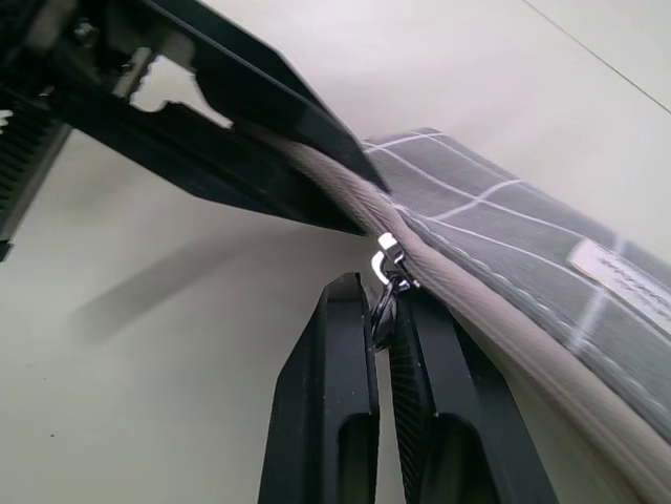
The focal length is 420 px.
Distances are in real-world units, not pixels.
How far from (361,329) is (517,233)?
0.056m

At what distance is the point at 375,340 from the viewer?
0.074m

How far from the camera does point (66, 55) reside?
89 mm

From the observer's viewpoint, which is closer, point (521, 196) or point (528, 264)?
point (528, 264)

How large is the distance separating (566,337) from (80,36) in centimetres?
11.7

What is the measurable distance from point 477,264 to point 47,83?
9.9 centimetres

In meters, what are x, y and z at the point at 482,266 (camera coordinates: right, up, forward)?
(0.030, -0.003, 0.081)

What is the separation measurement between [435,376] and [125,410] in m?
0.096

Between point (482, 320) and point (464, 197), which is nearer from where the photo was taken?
point (482, 320)

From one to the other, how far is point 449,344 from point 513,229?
0.053 metres

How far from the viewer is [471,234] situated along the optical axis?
9.8 centimetres

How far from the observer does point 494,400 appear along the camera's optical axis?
0.200ft

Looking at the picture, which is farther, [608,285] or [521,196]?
[521,196]

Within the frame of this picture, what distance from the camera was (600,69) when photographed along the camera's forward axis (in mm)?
252

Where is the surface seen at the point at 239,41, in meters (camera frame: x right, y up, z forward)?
(-0.020, 0.047, 0.092)

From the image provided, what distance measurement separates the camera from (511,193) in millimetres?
128

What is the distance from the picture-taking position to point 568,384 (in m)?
0.066

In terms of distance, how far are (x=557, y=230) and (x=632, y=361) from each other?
0.045 meters

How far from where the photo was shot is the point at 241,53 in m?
0.091

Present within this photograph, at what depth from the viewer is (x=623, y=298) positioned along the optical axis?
8.4 centimetres

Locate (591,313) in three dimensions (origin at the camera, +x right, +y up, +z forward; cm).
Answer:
(5.0, -1.2, 7.8)
